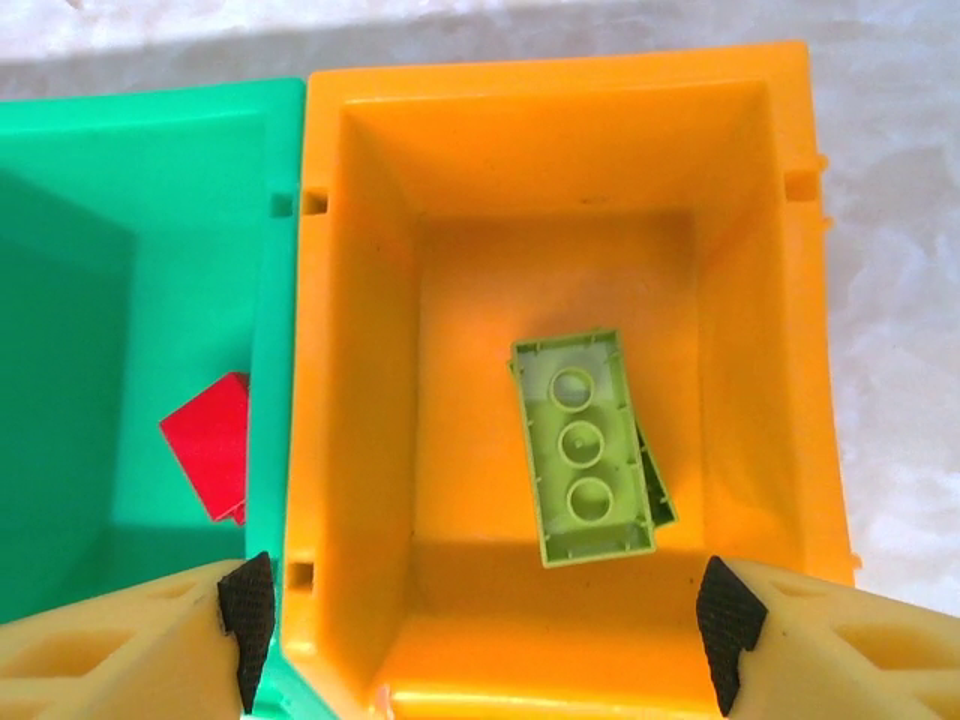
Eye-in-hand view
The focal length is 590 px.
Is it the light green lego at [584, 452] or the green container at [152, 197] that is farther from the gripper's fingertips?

green container

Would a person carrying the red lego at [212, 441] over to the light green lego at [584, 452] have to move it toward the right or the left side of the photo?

right

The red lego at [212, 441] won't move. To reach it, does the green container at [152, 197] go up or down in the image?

down

